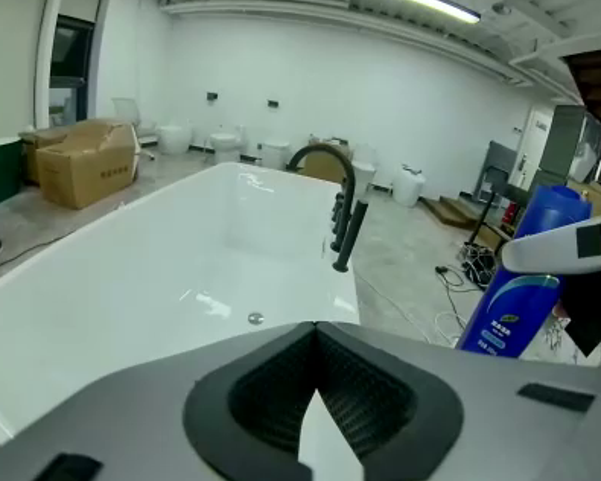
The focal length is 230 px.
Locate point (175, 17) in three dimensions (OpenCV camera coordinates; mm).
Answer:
(-2340, -3943, 2739)

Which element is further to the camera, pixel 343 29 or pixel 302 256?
pixel 343 29

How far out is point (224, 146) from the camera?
3.147m

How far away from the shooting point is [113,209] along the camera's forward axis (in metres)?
1.616

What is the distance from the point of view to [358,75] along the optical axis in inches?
114.91

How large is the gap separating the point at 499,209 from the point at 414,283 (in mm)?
3378

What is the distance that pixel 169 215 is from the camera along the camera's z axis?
839mm

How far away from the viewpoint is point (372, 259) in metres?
1.732

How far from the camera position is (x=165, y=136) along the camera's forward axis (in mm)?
3156

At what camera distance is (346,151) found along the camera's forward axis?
2.922m

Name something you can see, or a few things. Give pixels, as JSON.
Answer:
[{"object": "bottle", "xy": [525, 294]}]

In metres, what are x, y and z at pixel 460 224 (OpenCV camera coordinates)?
(2.191, -0.178, 2.748)

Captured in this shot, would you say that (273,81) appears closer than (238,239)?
No

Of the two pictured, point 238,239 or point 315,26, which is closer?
point 238,239

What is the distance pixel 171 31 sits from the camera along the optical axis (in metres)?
2.850

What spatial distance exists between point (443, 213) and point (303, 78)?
2.970 m

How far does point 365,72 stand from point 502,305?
388.2 cm

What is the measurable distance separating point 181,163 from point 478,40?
4898 millimetres
